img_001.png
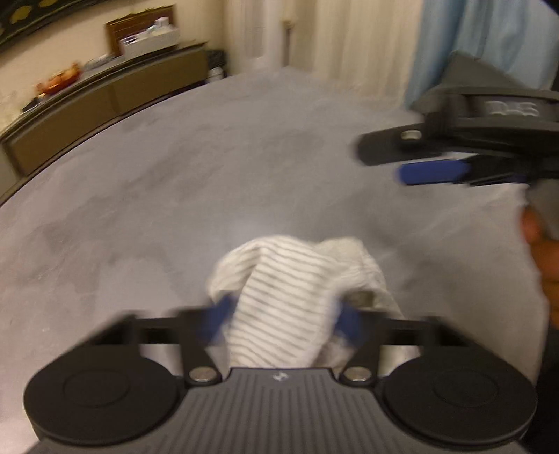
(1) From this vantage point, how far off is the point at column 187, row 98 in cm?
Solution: Roughly 34.5 cm
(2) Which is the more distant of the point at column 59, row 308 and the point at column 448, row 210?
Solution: The point at column 448, row 210
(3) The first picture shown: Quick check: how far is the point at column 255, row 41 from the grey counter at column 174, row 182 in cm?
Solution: Roughly 155.0 cm
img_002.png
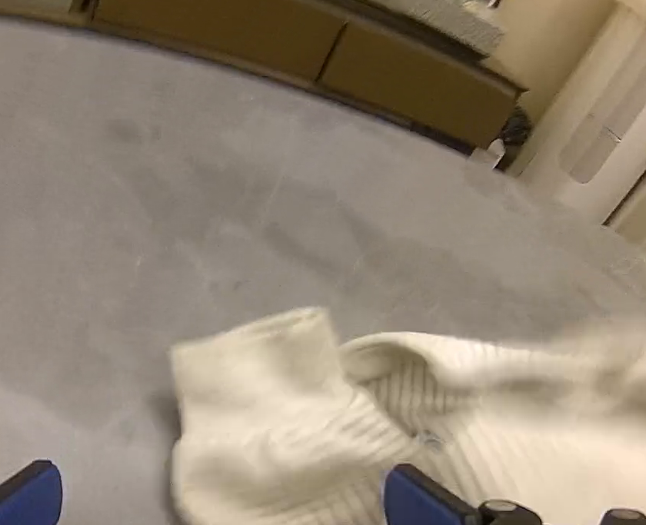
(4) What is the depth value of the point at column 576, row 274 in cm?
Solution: Roughly 46.6 cm
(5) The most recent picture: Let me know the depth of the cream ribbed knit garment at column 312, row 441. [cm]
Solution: Roughly 16.9 cm
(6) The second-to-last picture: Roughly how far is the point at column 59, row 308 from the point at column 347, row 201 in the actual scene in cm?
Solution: Roughly 26.9 cm
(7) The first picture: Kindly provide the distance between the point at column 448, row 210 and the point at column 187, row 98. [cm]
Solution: Roughly 38.5 cm
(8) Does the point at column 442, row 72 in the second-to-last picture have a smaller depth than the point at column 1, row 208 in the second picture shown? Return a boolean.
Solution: False
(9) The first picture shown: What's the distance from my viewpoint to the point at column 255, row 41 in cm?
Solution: Roughly 127.3 cm
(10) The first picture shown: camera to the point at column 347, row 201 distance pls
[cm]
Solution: Roughly 22.6 cm
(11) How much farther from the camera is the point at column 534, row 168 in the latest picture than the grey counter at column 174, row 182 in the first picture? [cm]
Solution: 160.3 cm
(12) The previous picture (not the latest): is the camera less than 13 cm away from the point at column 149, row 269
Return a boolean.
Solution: False
